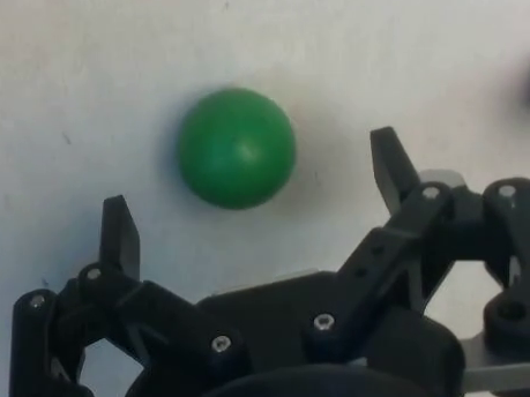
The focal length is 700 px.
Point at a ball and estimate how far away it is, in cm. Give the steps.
Location: (237, 147)
Edge pixels: (181, 121), (289, 175)
Apparent size = √((289 - 181)² + (175 - 121)²) = 121 px
Real size ≈ 4.3 cm
Depth = focal length · real size / apparent size = 700 · 4.3 / 121 = 24.9 cm
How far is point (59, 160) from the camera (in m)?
0.276
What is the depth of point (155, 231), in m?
0.300
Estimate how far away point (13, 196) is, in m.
0.284
